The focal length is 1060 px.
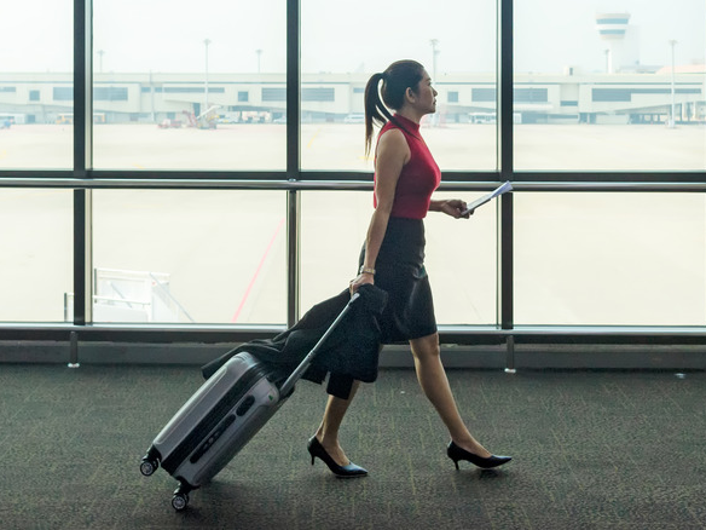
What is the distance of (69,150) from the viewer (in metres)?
5.21

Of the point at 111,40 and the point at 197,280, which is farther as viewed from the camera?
the point at 197,280

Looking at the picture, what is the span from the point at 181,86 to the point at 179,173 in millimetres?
630

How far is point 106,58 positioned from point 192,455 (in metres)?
2.79

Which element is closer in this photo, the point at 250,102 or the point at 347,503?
the point at 347,503

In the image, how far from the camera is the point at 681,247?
7.22 metres

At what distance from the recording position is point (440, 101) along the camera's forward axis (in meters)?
5.22

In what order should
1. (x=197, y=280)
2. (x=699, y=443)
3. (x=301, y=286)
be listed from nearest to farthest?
(x=699, y=443) < (x=301, y=286) < (x=197, y=280)

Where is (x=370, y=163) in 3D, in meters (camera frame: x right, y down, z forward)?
(0.09, -0.50, 5.25)

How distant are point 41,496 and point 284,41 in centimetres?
273

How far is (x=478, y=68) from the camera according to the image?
5.12m

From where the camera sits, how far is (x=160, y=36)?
5319 millimetres

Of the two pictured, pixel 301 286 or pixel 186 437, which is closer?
pixel 186 437

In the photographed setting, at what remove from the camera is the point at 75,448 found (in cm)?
358

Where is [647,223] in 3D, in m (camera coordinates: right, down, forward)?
(1.68, -0.24, 5.99)

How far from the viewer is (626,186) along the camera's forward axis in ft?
14.9

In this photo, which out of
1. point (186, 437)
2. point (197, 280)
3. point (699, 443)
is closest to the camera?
point (186, 437)

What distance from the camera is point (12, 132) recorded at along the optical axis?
538 cm

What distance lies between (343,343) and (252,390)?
0.30 m

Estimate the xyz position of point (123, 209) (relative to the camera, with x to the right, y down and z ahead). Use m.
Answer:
(-1.32, -0.32, 6.14)

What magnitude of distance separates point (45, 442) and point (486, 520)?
1.61 meters

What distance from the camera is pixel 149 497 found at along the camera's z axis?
3091mm

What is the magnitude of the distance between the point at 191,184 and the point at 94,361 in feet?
3.17
